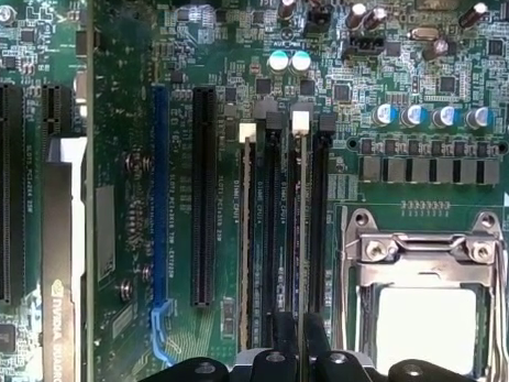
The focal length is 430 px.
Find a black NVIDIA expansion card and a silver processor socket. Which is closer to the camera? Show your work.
Black NVIDIA expansion card: pixel (63, 287), depth ≈ 11.6 cm
Silver processor socket: pixel (427, 299), depth ≈ 18.4 cm
Depths: 11.6 < 18.4
Closer to the camera: black NVIDIA expansion card
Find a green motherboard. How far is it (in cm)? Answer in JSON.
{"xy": [243, 46], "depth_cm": 18.3}
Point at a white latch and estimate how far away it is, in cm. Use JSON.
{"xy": [299, 120], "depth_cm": 16.7}
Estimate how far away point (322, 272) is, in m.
0.185
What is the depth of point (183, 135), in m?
0.184
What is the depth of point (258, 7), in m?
0.182
